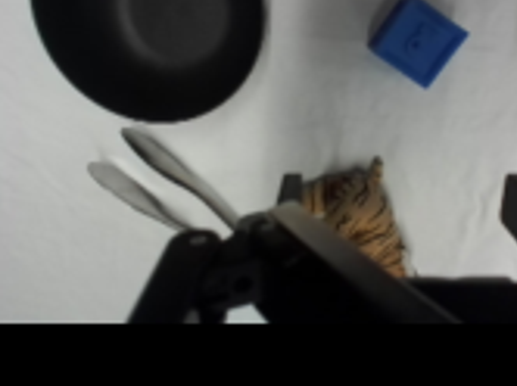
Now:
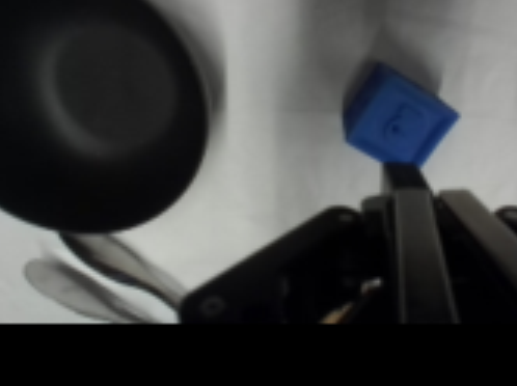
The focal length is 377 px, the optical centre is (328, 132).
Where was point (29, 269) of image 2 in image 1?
[92, 167]
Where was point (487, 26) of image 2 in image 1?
out of view
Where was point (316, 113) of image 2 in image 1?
[345, 39]
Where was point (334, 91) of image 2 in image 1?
[362, 21]
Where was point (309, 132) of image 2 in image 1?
[339, 56]
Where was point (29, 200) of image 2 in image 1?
[107, 94]
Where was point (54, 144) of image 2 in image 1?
[124, 55]
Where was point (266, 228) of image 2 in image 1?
[296, 143]
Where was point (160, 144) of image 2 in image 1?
[213, 60]
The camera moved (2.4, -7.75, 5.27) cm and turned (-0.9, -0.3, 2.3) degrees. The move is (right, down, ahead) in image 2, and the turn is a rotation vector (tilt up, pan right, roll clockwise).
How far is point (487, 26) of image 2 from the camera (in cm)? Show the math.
In image 1: out of view, so can't triangulate
Depth ≈ 27.8 cm
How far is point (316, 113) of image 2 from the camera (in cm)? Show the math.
In image 1: (345, 39)
Lens distortion: small
Corrected for the turn = (345, 39) rotated by (0.9, 0.3, -2.3) degrees = (343, 32)
Disparity in y = 32 - 113 = -81 px
Pixels from centre = 32 - 132 = -100 px
Depth = (focal length · move down - pixels from centre · move ahead) / disparity = (377 · (-7.75) - (-100) · 5.27) / (-81) = (-2921.75 - (-527)) / (-81) = -2394.75 / (-81) = 29.6 cm
